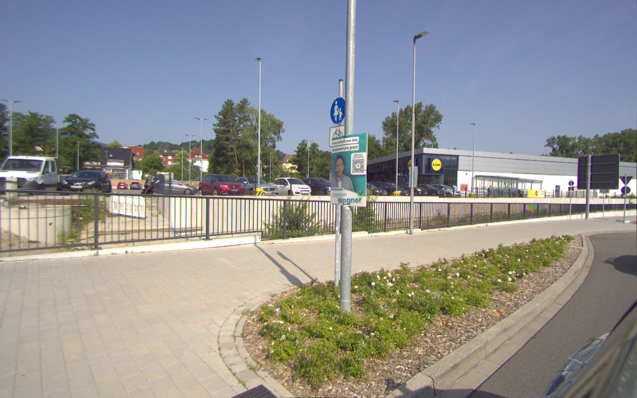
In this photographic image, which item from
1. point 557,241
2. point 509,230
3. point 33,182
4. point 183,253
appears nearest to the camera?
point 183,253

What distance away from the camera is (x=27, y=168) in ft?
64.1

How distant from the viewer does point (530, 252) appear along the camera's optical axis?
29.8ft

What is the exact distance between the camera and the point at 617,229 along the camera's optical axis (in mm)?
19515

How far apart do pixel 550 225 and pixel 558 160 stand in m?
47.1

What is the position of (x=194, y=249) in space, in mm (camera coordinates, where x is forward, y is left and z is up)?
(8272, 3017, -1304)

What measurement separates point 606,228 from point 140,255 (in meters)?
24.9

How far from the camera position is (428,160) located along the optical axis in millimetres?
48947

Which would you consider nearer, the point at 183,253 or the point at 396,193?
the point at 183,253

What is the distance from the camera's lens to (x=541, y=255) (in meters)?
8.88

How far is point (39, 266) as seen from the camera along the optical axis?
586cm

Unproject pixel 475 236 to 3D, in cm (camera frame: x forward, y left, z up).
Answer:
(1348, -662, -165)

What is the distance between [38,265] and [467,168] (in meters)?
53.5

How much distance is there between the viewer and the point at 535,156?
55342 millimetres

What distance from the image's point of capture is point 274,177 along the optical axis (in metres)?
20.0

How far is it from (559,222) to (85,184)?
30097mm

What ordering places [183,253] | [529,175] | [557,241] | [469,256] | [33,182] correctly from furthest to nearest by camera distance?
[529,175]
[33,182]
[557,241]
[469,256]
[183,253]

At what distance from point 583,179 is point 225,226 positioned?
1254 inches

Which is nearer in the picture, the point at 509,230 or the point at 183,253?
the point at 183,253

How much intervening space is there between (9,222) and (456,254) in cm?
1568

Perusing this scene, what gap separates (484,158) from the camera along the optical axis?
170 feet

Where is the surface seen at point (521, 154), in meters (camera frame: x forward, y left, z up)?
(54.31, -34.15, 6.42)

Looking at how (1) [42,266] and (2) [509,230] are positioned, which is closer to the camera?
(1) [42,266]
